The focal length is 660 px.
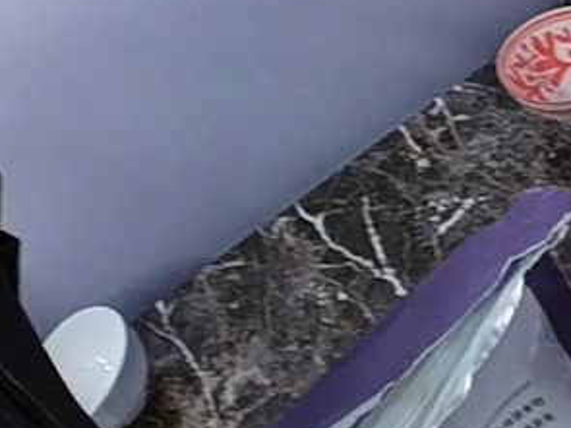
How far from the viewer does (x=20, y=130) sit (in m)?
0.534

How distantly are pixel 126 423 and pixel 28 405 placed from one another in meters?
0.449

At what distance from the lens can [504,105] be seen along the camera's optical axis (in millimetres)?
544

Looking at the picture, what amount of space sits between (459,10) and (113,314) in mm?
427

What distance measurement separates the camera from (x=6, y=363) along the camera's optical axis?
0.109 meters

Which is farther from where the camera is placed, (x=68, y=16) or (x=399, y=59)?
(x=399, y=59)

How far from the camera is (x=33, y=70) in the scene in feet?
1.675

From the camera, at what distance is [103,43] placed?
519mm

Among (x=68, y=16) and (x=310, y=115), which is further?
(x=310, y=115)

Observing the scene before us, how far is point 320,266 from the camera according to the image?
0.543m

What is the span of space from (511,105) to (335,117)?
17.2 cm

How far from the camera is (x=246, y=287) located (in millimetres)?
574

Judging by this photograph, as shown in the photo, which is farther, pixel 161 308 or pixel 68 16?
pixel 161 308

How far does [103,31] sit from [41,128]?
100 mm

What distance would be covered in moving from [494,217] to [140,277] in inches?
14.12

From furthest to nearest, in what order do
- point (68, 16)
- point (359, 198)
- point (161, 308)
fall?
1. point (161, 308)
2. point (359, 198)
3. point (68, 16)

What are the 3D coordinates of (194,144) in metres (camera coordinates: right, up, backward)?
(-0.083, 0.063, -0.599)

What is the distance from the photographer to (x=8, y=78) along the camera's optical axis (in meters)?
0.507

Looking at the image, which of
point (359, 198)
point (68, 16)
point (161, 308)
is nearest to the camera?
point (68, 16)

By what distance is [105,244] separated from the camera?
625 mm

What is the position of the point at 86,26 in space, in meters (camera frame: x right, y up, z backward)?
(-0.163, 0.149, -0.506)

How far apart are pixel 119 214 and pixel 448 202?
0.989 ft

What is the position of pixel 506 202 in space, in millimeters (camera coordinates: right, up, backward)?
(166, 8, -481)
